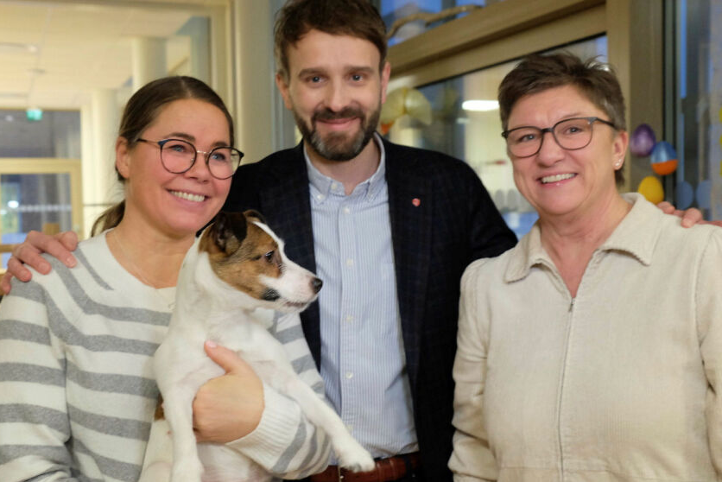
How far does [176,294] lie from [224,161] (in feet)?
0.94

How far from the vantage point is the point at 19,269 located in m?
1.37

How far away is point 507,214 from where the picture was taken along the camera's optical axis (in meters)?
3.47

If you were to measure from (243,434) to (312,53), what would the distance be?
3.08 feet

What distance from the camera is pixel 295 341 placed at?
5.25 ft

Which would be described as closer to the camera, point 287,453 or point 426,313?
point 287,453

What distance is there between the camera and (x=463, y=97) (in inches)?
147

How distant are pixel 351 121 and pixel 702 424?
1.02m

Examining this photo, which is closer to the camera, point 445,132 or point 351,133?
point 351,133

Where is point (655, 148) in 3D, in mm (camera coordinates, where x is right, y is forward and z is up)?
(1002, 2544, 316)

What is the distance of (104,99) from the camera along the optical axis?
1199 cm

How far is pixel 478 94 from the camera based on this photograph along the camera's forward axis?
3616mm

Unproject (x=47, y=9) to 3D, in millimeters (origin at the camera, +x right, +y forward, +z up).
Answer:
(-3105, 7286, 2299)

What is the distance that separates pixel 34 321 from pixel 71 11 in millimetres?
6937

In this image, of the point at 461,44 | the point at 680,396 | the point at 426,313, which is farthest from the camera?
the point at 461,44

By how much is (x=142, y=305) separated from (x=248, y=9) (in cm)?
498

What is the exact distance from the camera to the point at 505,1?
127 inches

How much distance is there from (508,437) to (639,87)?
1643 mm

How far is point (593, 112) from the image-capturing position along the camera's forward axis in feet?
4.74

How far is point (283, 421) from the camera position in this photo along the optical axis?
137cm

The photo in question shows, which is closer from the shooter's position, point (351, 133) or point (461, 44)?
point (351, 133)

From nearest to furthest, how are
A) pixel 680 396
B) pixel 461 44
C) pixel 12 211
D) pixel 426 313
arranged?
pixel 680 396
pixel 426 313
pixel 461 44
pixel 12 211

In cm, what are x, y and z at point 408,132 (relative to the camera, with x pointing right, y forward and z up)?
(26, 407, 59)
